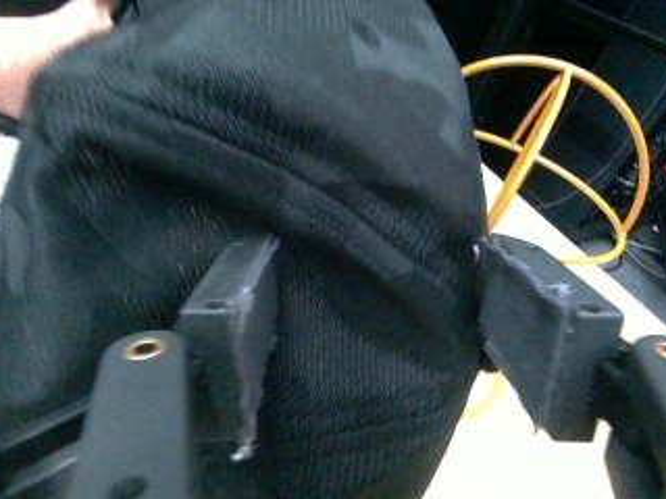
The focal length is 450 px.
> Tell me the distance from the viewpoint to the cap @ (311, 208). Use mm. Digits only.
110
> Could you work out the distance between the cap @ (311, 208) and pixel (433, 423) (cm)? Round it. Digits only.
7
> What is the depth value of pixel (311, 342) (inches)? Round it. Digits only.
4
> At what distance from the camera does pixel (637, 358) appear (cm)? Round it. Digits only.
6
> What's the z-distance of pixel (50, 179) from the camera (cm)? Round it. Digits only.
11
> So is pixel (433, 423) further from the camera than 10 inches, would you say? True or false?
False.
